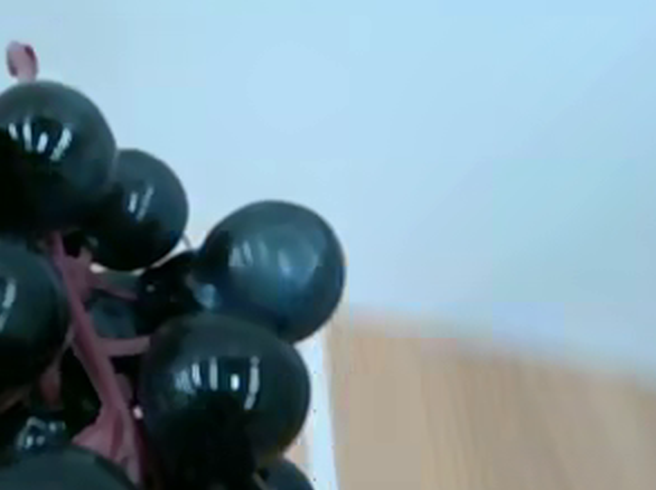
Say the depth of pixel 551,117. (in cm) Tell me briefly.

Estimated at 32.7cm.

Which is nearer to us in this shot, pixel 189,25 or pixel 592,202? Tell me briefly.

Looks like pixel 189,25.

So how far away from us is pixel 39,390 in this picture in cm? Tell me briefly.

About 12.2cm from the camera.

